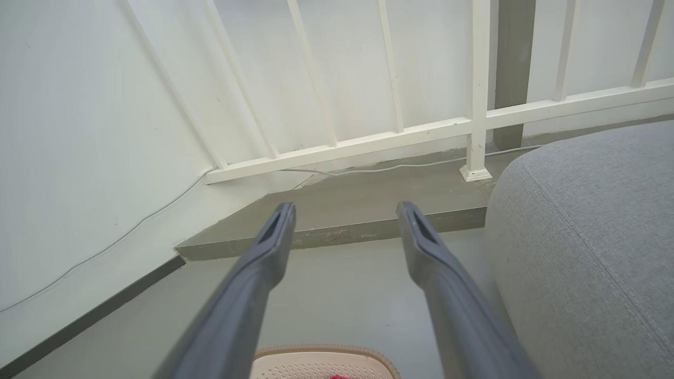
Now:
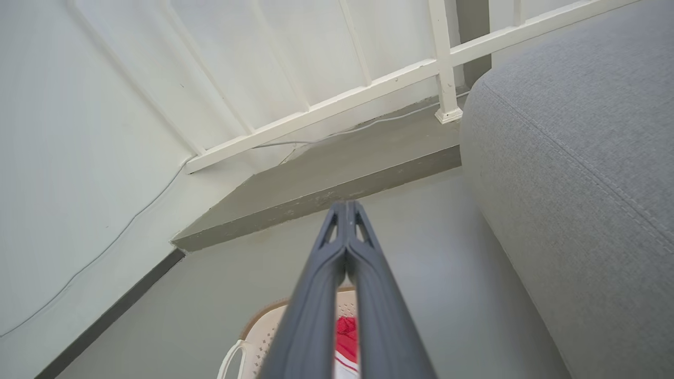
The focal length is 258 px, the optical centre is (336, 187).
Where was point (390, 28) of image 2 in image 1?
[428, 79]
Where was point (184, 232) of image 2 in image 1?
[189, 241]
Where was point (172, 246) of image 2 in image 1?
[175, 253]
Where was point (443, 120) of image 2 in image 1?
[468, 178]
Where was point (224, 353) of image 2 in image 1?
out of view
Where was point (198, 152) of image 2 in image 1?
[219, 166]
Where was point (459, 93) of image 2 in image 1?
[487, 153]
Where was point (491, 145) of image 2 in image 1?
[525, 235]
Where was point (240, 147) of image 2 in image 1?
[262, 168]
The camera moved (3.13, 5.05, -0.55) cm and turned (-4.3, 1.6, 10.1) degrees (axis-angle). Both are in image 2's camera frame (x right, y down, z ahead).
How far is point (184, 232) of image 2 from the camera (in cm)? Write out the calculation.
Match in image 1: (189, 241)
Lens distortion: small
Corrected for the turn = (189, 241) rotated by (4.3, -1.6, -10.1) degrees = (192, 247)
Parallax in y = 247 - 232 = 15 px
Pixels from centre = 247 - 187 = 60 px
Depth = (focal length * move down - pixels from centre * move ahead) / parallax = (258 * 5.05 - 60 * (-0.55)) / 15 = (1302.9 - (-33)) / 15 = 1335.9 / 15 = 89.1 cm
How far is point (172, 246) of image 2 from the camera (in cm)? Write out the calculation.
Match in image 1: (175, 253)
Lens distortion: small
Corrected for the turn = (175, 253) rotated by (4.3, -1.6, -10.1) degrees = (181, 261)
Parallax in y = 261 - 246 = 15 px
Pixels from centre = 261 - 187 = 74 px
Depth = (focal length * move down - pixels from centre * move ahead) / parallax = (258 * 5.05 - 74 * (-0.55)) / 15 = (1302.9 - (-40.7)) / 15 = 1343.6 / 15 = 89.6 cm
